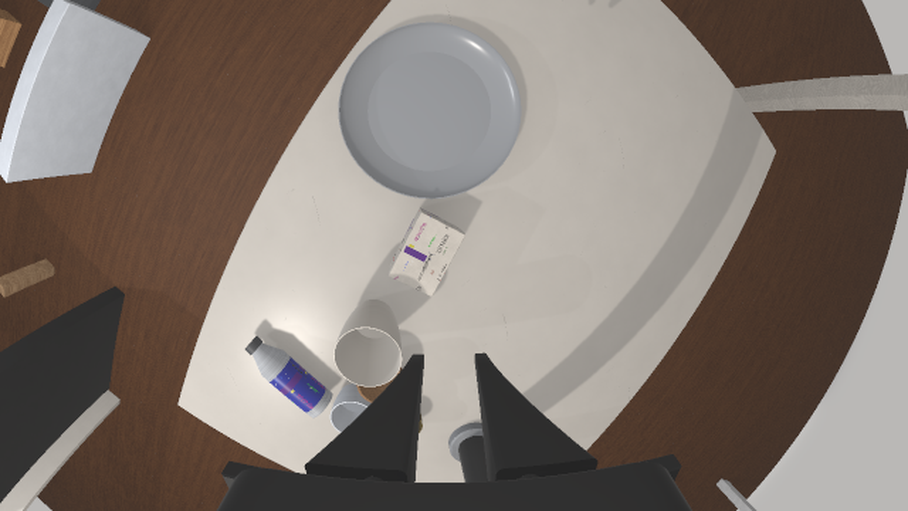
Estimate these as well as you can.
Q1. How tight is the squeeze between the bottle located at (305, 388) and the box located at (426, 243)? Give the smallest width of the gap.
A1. 21.2 cm

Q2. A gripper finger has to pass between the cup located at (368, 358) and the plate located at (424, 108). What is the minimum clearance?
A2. 15.3 cm

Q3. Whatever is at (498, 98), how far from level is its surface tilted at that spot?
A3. 22 degrees

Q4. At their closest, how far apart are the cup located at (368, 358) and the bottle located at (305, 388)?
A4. 10.1 cm

